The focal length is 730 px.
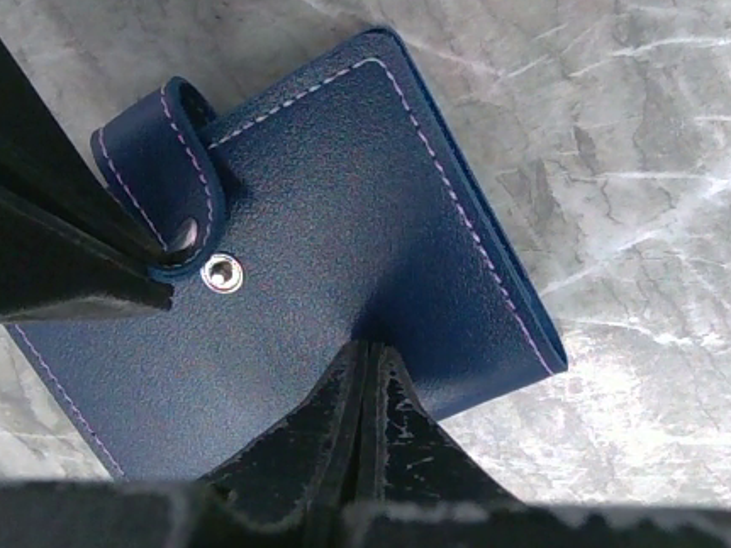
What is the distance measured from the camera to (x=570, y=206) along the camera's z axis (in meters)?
0.14

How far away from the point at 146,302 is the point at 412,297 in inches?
1.94

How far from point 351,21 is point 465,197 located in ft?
0.13

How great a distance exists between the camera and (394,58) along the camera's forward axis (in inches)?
5.05

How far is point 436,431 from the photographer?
97 mm

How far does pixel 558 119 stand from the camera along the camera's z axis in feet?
0.46

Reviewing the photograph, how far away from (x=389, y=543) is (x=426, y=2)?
122 millimetres

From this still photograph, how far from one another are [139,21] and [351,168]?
0.05 m

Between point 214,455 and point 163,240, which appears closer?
point 163,240

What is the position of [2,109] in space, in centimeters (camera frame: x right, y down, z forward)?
(-4.9, -2.2, 10.1)

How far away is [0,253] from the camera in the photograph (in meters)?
0.10

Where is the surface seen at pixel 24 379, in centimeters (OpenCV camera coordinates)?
(-8.6, 2.7, 18.9)

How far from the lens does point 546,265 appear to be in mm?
150

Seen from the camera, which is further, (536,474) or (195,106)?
(536,474)

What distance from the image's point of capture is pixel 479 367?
146 millimetres

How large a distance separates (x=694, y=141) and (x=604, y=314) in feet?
0.13

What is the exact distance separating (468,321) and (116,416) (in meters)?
0.08

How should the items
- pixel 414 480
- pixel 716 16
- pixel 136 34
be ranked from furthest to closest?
pixel 136 34, pixel 716 16, pixel 414 480

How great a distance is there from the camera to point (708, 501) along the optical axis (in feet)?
0.53

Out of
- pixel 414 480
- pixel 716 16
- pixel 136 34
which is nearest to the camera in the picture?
pixel 414 480

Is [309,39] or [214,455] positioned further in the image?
[214,455]

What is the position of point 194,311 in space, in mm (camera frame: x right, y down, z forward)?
(-35, 8, 152)

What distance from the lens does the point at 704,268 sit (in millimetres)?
143
